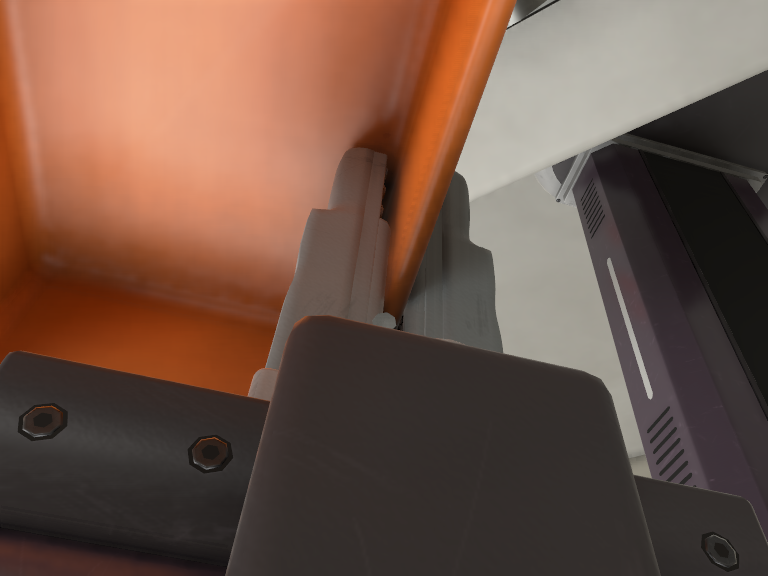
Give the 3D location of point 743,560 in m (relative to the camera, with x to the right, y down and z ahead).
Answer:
(0.043, 0.033, 0.074)

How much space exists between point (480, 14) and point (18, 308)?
0.479ft

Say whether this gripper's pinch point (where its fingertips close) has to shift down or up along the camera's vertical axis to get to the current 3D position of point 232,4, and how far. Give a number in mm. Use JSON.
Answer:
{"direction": "up", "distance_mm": 38}

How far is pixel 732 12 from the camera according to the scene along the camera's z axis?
0.261 m

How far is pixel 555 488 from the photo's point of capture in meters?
0.048

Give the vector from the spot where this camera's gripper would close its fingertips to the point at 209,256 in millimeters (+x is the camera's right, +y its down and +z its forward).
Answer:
(-51, 12, 15)

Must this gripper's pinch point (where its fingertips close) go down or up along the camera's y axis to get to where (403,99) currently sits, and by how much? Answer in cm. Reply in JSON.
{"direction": "up", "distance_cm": 2.1}

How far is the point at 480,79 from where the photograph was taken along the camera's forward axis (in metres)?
0.082

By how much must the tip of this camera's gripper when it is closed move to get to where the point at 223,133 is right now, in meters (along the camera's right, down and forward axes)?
(-0.041, -0.016, -0.010)

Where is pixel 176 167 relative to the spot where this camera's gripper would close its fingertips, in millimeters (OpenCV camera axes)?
(-54, -9, -3)

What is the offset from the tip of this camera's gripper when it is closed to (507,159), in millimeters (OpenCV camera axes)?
(60, -44, 157)

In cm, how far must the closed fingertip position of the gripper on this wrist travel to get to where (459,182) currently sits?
2.0

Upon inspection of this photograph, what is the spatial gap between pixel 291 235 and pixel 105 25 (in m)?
0.064

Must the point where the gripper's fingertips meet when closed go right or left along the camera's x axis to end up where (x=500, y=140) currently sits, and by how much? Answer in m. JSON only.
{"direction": "right", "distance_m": 0.056}

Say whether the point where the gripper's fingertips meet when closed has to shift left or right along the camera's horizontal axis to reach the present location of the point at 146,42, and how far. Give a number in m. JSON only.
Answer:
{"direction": "left", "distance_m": 0.054}

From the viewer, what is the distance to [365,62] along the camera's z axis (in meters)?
0.133

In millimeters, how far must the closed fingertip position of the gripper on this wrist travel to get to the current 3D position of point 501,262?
1196

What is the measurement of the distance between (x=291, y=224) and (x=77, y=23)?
6.5 cm

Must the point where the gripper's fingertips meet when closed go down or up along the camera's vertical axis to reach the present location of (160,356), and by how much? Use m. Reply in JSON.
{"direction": "down", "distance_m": 0.039}

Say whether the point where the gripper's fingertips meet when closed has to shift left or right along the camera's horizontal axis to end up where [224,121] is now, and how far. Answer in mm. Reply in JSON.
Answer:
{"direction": "left", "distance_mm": 40}
